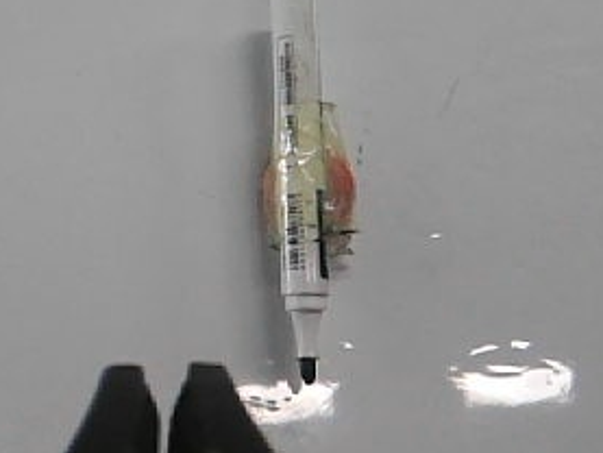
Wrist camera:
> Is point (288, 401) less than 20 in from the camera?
Yes.
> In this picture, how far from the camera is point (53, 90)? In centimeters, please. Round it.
36 cm.
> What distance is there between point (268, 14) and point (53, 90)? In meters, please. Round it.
0.08 m.
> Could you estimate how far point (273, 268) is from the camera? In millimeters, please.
351 mm.
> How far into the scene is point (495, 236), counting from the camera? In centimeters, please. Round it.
36 cm.
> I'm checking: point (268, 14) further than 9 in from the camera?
Yes.
